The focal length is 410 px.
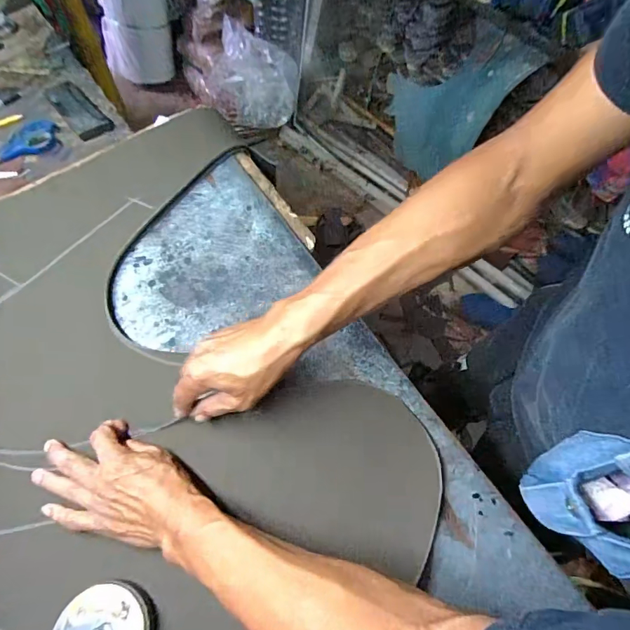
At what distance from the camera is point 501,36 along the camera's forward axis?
4.029 feet

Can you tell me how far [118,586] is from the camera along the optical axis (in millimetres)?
351

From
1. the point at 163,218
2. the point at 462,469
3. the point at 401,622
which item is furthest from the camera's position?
the point at 163,218

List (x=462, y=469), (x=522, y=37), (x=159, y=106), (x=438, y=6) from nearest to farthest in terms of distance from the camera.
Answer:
(x=462, y=469) < (x=522, y=37) < (x=438, y=6) < (x=159, y=106)

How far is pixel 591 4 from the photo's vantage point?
1059mm

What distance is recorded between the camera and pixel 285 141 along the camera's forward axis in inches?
70.51

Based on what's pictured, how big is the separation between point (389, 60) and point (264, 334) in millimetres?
1711

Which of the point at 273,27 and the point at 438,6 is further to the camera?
the point at 273,27

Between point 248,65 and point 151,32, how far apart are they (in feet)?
1.955

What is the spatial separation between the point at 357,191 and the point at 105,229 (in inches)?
52.88

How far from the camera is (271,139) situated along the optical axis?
1.781 m

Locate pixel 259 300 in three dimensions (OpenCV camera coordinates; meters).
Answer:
(-0.067, -0.017, 0.497)

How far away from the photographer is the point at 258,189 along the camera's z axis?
56.6 centimetres

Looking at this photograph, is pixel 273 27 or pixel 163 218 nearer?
pixel 163 218

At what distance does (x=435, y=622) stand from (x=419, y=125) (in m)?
1.731

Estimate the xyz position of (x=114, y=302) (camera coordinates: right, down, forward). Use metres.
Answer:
(-0.243, -0.015, 0.497)

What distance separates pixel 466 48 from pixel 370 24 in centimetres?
48.9

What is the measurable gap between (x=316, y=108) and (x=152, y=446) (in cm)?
174.9

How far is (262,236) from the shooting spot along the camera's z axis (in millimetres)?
534

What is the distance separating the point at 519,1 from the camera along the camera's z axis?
44.82 inches

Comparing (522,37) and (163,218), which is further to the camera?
(522,37)

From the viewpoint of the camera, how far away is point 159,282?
1.677ft

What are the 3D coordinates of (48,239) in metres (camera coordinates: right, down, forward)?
(-0.377, -0.107, 0.580)
